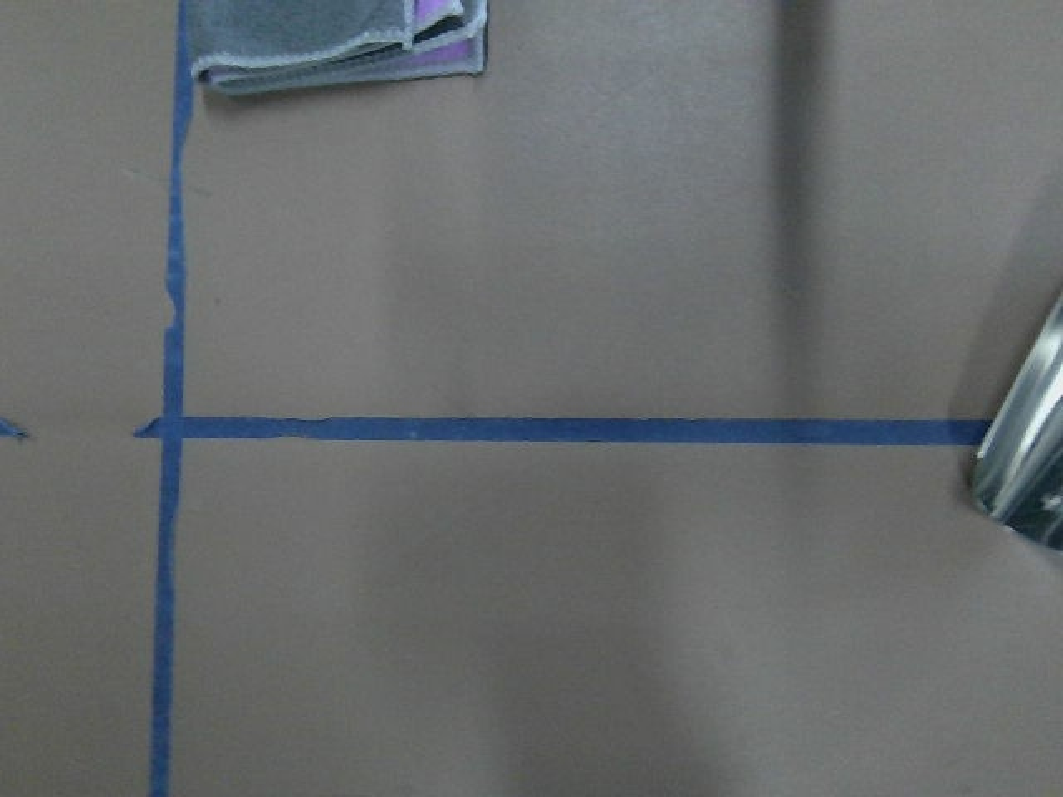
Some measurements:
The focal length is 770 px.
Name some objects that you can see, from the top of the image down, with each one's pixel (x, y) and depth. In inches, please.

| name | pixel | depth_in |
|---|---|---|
| gray folded cloth | [238, 47] | 13.0 |
| blue tape | [612, 430] | 12.6 |
| blue tape | [170, 432] | 13.8 |
| shiny metal cylinder | [1018, 472] | 11.3 |

